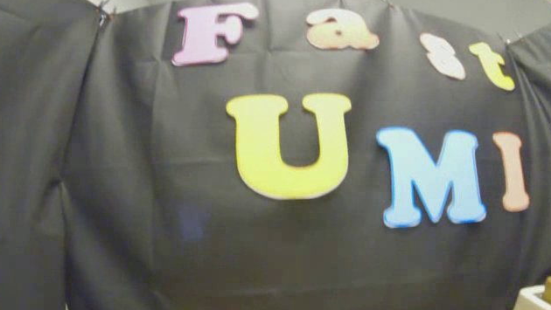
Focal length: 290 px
Question: When you look at this photo, can you tell me which of the two, the spot at pixel column 209, row 138 or the spot at pixel column 93, row 43, is positioned farther away from the camera that took it?
Answer: spot at pixel column 93, row 43

Question: Please compare the spot at pixel column 284, row 3 and the spot at pixel column 378, row 94 and say which is nearer to the camera.
Answer: spot at pixel column 378, row 94

Question: What depth would a depth sensor at the camera report for the spot at pixel column 86, row 301 in inches? Leave out the unit.
Answer: 23.7

Question: Work out how far the spot at pixel column 104, row 103 is from the camera's viewpoint. (in inches) Leave out the unit.
Answer: 30.9

